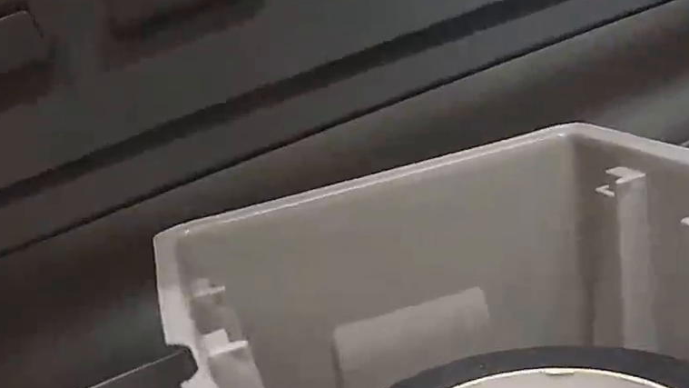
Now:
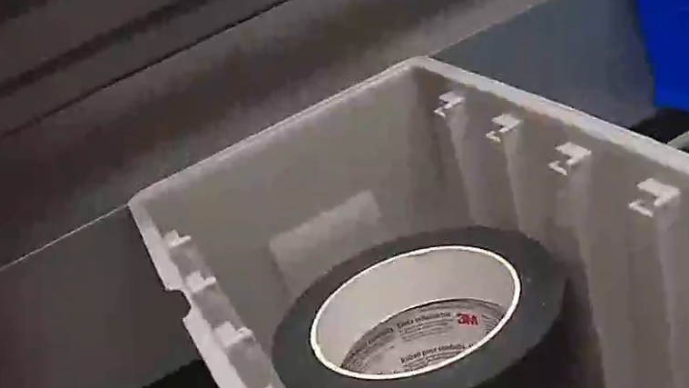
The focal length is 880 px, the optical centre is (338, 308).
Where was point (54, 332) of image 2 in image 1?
out of view
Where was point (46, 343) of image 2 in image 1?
out of view
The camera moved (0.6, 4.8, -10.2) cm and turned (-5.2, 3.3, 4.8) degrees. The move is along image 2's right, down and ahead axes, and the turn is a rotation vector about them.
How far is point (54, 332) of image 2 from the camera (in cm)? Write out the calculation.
Same point in image 1: out of view, so can't triangulate
Depth ≈ 38.6 cm
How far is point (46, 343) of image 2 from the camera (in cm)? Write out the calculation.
Same point in image 1: out of view, so can't triangulate
Depth ≈ 38.6 cm
